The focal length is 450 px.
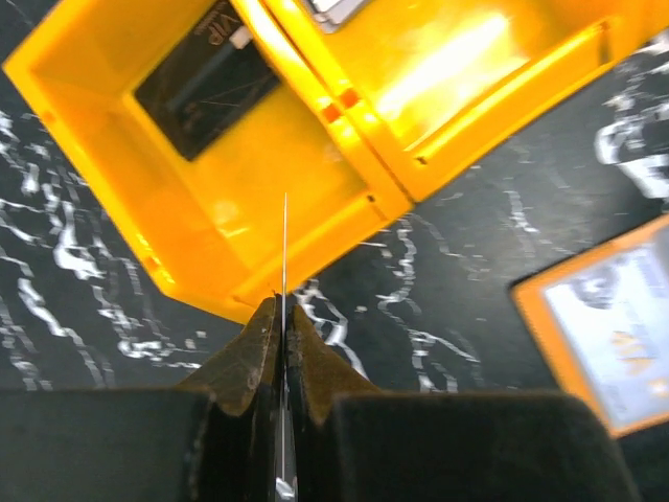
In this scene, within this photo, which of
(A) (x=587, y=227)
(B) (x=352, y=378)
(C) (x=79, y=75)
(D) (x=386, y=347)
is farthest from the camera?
(D) (x=386, y=347)

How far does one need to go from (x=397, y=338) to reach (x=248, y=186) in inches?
5.20

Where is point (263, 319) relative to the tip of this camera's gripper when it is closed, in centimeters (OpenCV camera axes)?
(-0.2, -0.1, -2.9)

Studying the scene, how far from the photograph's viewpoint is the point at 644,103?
0.805ft

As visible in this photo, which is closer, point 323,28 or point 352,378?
point 352,378

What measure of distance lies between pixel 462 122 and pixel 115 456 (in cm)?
21.4

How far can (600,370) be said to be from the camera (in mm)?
263

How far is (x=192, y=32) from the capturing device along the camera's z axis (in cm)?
26.0

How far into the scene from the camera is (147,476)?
0.03 m

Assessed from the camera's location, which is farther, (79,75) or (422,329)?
(422,329)

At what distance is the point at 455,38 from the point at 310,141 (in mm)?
95

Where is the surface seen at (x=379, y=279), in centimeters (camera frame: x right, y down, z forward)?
(2.7, 1.8, 28.1)

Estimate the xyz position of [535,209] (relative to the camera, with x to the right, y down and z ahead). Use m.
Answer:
(0.111, -0.023, 0.261)

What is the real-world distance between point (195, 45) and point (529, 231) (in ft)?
0.72

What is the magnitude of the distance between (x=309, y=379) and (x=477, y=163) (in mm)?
211

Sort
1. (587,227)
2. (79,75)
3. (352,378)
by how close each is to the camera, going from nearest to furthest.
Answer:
1. (352,378)
2. (79,75)
3. (587,227)

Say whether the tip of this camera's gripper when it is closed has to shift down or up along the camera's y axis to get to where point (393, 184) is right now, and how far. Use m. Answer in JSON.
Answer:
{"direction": "up", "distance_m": 0.051}

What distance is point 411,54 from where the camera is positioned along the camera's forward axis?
25.4cm

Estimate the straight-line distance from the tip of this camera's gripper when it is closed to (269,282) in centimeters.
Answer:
10.0

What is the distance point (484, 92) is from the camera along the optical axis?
0.23m

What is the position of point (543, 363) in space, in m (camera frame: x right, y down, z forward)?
(0.122, 0.066, 0.276)

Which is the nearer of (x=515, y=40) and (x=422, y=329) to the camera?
(x=515, y=40)

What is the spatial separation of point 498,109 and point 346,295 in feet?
0.44

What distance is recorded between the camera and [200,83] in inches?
10.41

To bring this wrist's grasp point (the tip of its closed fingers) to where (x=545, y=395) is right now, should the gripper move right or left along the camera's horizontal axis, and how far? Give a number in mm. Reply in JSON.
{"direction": "right", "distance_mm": 33}

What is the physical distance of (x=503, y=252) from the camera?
0.27 meters

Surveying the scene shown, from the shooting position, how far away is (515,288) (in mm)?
269
